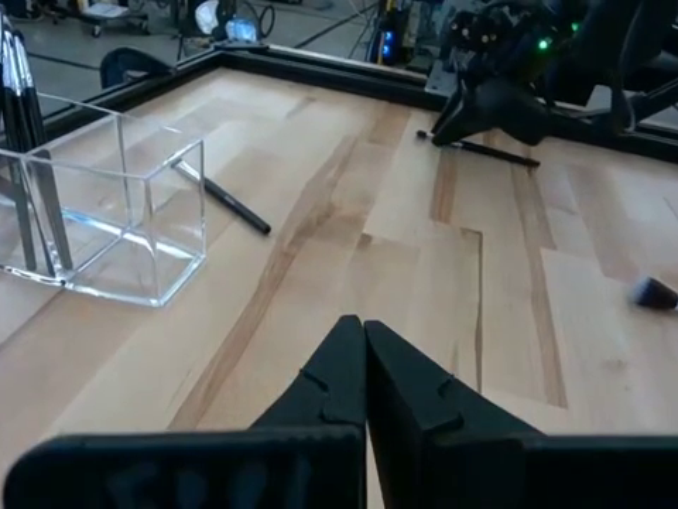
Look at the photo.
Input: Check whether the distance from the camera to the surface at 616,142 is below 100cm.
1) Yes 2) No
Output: 1) Yes
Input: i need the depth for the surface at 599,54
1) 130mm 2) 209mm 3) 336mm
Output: 3) 336mm
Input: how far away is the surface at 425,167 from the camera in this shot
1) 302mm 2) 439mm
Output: 2) 439mm
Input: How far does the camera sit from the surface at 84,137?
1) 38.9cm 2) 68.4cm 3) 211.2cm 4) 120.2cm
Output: 1) 38.9cm
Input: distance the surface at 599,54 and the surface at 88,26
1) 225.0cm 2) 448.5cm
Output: 2) 448.5cm
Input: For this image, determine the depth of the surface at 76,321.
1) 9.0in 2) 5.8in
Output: 1) 9.0in
